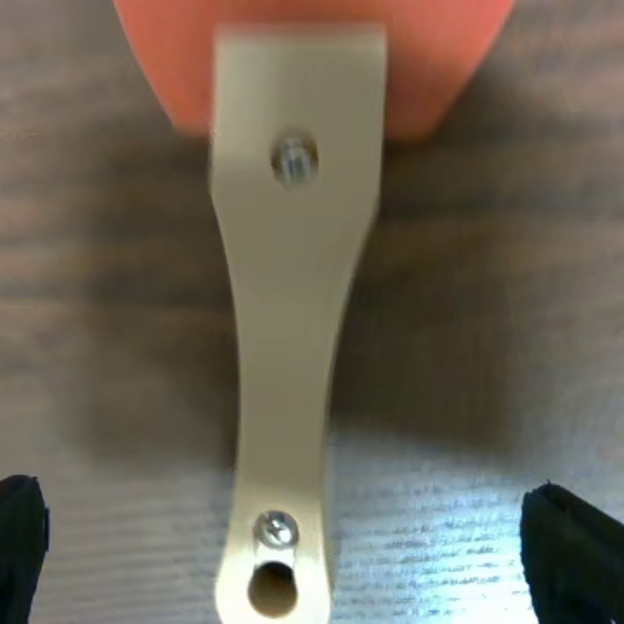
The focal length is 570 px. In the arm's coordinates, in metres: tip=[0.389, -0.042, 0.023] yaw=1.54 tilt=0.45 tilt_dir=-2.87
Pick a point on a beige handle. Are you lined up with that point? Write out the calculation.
Beige handle: pixel (300, 85)
Where the gripper would land: (295, 476)
Offset right in the image ~ 0.001 m
Offset up in the image ~ 0.077 m
Image right, in the arm's axes = (cos(yaw), sin(yaw)) = (cos(1.54), sin(1.54)) = (0.031, 1.000)
Image up, in the arm's axes = (-sin(yaw), cos(yaw)) = (-1.000, 0.031)
Move = offset right * image right + offset up * image up = 0.001 * (0.031, 1.000) + 0.077 * (-1.000, 0.031) = (-0.077, 0.003) m
Goal = tip + move = (0.389, -0.042) + (-0.077, 0.003) = (0.312, -0.039) m
Distance to move = sqrt((-0.077)**2 + 0.003**2) = 0.077 m
Lined up (within 0.02 m)? 0.077 >= 0.02, so no
